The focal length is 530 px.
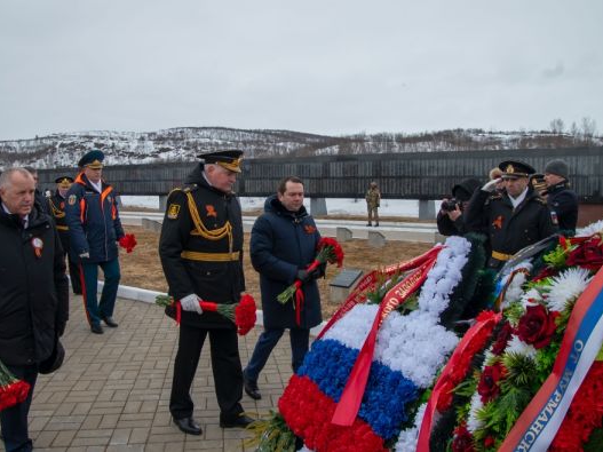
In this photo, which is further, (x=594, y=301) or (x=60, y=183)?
(x=60, y=183)

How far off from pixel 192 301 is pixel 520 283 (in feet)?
6.89

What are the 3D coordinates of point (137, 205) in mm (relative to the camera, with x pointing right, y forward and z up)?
(-10685, 34421, 1345)

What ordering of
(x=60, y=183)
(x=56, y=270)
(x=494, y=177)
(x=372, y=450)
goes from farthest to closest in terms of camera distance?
1. (x=60, y=183)
2. (x=494, y=177)
3. (x=56, y=270)
4. (x=372, y=450)

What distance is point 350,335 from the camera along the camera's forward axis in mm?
2306

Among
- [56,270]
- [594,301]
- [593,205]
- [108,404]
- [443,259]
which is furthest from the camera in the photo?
[593,205]

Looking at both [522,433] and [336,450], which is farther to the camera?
[336,450]

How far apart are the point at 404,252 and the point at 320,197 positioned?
1048 cm

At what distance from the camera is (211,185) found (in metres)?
3.73

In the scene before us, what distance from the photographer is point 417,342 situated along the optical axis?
6.94ft

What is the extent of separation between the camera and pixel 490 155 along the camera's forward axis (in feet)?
56.9

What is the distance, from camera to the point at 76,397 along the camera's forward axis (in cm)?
432

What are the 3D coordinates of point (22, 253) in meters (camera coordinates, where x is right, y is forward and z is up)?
(-1.70, 3.18, -0.17)

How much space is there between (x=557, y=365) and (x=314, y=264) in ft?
9.25

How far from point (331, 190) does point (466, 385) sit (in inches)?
771

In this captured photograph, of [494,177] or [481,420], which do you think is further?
[494,177]

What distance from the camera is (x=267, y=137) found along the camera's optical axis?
256 ft

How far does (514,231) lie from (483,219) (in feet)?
1.60

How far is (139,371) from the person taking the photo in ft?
16.2

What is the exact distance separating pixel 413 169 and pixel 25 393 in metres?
17.3

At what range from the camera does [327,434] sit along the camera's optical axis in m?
2.12

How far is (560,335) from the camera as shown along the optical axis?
156cm

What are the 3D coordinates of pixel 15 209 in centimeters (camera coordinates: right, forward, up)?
(-173, 316, 10)
